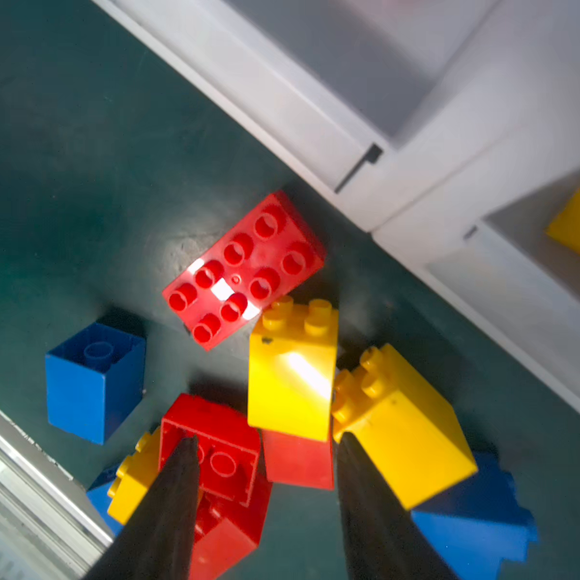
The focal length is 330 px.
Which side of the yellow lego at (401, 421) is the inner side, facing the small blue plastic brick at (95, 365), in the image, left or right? left
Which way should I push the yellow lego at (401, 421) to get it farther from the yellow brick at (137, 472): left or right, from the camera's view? right
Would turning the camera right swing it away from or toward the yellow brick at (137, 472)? away from
